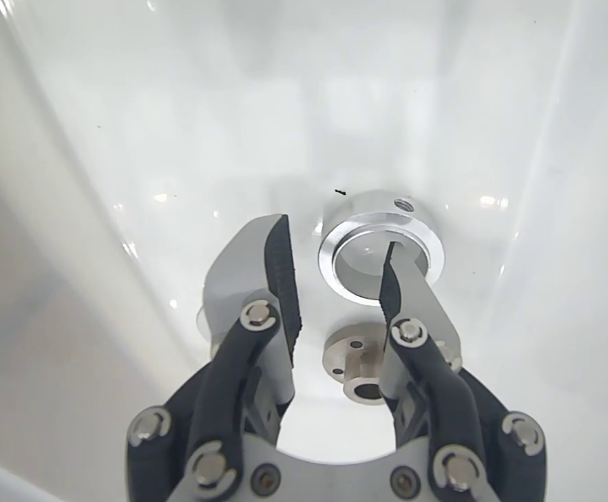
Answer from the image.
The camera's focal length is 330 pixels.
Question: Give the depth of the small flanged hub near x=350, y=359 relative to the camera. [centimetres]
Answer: 17.4 cm

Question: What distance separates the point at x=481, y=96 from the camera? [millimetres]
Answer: 98 mm

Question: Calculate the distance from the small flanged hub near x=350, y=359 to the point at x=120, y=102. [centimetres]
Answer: 15.2 cm

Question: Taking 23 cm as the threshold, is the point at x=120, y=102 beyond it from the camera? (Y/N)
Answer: N

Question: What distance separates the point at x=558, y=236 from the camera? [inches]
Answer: 4.9 in

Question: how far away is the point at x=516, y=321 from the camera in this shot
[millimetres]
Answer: 158 mm

